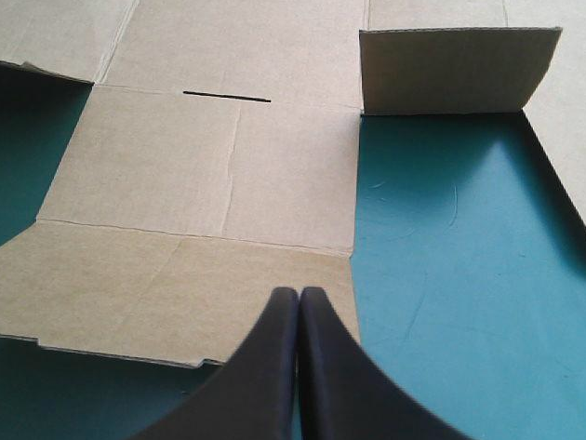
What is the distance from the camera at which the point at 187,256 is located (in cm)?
24.9

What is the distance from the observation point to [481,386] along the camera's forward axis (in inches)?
9.14

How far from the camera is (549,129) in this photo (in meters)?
0.302

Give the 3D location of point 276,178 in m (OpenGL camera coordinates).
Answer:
(-0.010, 0.025, -0.277)

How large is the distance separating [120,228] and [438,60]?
0.662 feet

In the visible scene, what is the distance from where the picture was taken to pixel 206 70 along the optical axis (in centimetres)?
31.0

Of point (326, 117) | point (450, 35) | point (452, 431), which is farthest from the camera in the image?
point (326, 117)

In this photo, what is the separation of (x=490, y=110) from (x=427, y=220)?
0.094 meters

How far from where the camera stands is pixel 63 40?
31.4 centimetres

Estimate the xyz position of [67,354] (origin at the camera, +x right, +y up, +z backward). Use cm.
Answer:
(-10.9, -6.5, -22.8)

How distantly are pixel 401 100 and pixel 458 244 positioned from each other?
9.6 cm

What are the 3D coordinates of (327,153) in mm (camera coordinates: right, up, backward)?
(22, 42, -287)

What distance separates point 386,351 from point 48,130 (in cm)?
23.7

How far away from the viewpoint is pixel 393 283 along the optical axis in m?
0.253

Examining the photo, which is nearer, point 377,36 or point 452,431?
point 452,431

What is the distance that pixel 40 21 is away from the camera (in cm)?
32.1

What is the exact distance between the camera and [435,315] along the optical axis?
0.246m

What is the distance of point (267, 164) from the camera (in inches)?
11.07

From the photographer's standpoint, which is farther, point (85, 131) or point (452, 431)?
point (85, 131)

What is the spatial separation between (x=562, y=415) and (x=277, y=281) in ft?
0.498

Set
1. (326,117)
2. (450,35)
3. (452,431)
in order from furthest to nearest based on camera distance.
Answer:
(326,117) → (450,35) → (452,431)

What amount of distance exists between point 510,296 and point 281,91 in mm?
186

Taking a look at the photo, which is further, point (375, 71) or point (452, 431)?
point (375, 71)
